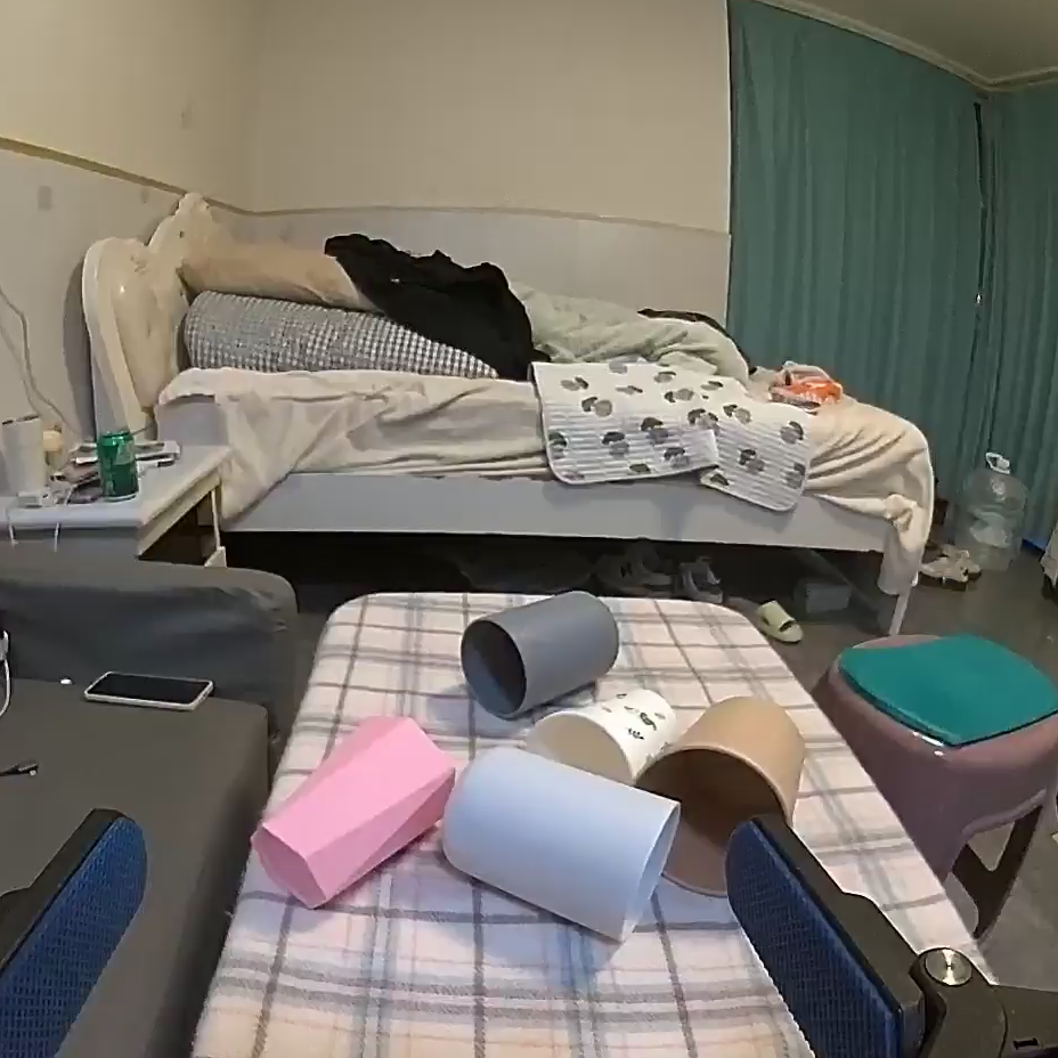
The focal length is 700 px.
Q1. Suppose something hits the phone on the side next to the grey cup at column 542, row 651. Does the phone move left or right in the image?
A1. left

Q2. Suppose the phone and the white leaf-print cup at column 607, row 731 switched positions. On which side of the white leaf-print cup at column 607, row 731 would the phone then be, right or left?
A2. right

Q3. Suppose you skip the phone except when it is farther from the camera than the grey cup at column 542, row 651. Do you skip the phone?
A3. no

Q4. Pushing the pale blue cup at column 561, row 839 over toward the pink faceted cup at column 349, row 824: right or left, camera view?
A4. left

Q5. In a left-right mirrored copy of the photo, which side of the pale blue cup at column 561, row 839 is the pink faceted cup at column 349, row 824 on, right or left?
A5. right

